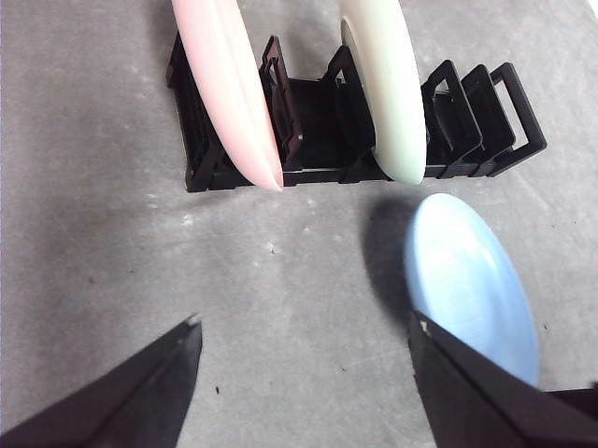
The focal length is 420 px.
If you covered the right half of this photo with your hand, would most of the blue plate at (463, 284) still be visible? no
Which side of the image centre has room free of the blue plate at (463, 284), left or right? left
